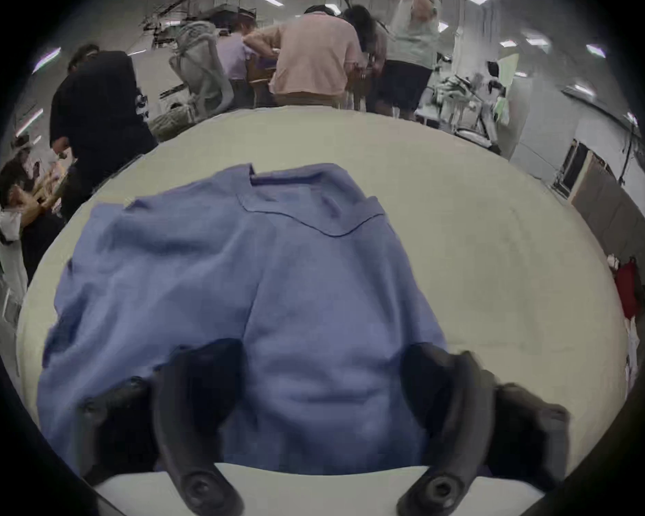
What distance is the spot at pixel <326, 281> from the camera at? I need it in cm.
Maybe 14.4 cm.
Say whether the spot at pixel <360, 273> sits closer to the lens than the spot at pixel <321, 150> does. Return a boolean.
true
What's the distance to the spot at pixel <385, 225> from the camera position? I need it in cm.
16.7 cm, roughly.
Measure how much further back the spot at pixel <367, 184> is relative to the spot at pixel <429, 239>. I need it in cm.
5.1 cm, approximately.
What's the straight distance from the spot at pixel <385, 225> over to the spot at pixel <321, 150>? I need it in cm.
Straight line: 17.8 cm.
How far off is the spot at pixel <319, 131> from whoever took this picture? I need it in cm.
Estimated at 34.9 cm.
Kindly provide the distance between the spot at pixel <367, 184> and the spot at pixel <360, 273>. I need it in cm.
It comes to 11.0 cm.
